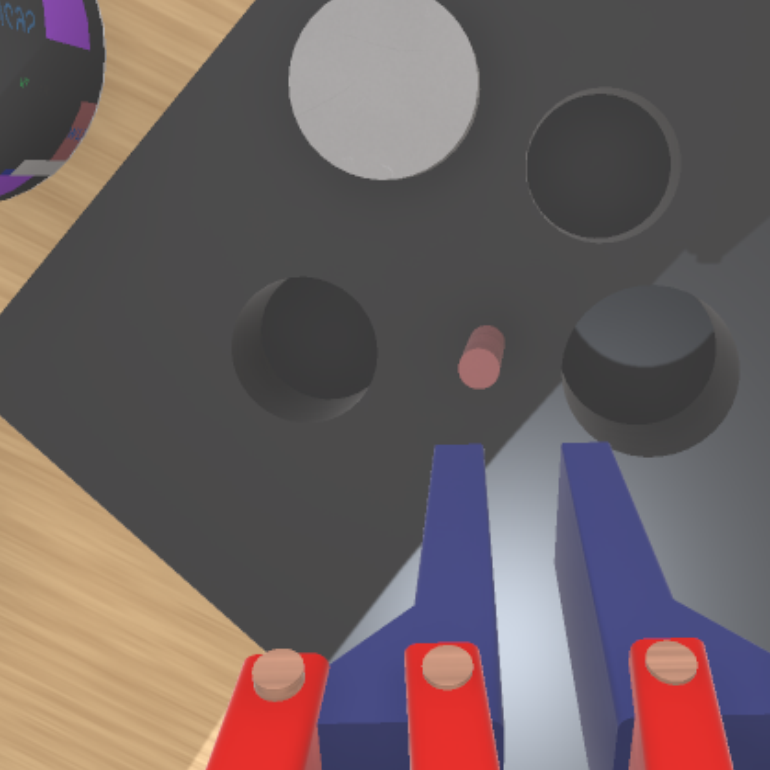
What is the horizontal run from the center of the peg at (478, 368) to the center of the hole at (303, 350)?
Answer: 4 cm
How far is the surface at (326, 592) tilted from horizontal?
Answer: 0 degrees
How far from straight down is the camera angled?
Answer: 16 degrees
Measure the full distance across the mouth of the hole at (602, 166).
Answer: 3 cm
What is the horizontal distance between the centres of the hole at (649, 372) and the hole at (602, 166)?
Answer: 4 cm
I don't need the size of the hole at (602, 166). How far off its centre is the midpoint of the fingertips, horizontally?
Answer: 5 cm
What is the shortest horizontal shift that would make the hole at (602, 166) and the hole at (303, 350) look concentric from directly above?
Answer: 7 cm
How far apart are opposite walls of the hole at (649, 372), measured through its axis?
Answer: 3 cm
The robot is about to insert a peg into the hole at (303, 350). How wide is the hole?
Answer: 3 cm
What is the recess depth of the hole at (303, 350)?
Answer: 2 cm
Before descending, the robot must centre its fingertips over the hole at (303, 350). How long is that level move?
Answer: 5 cm
